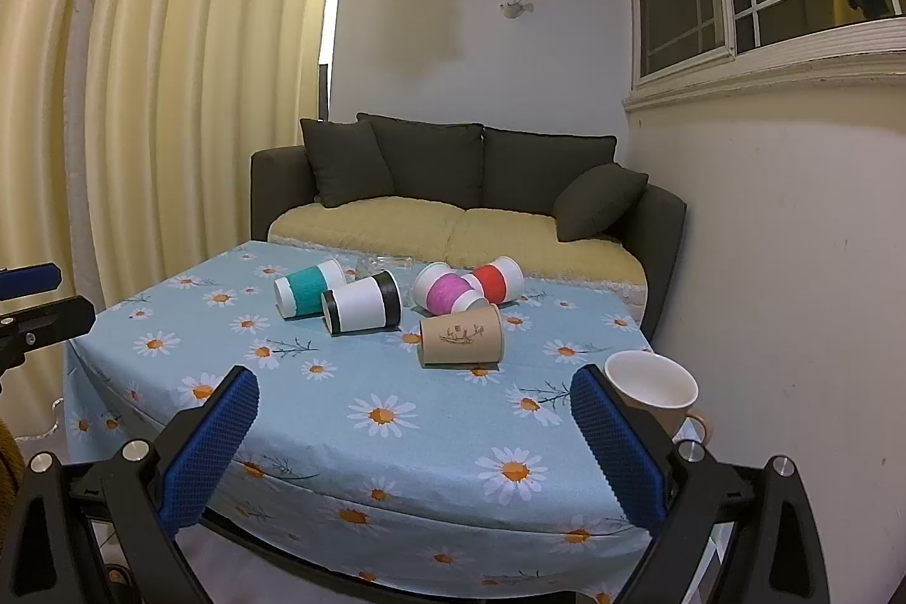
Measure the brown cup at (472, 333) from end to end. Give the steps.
Real size: about 8.9 cm
Endpoints: (421, 335), (503, 333)
Size in pixels = sqrt((503 - 421)^2 + (335 - 333)^2) = 82 px
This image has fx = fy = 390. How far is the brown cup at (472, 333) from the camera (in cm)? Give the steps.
Depth = focal length * real size / size in pixels = 390 * 8.9 / 82 = 42.3 cm
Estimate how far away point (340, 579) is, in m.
0.483
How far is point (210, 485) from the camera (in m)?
0.077
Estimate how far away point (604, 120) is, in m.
1.449
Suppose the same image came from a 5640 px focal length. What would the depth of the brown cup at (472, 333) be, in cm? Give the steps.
Depth = focal length * real size / size in pixels = 5640 * 8.9 / 82 = 612.1 cm
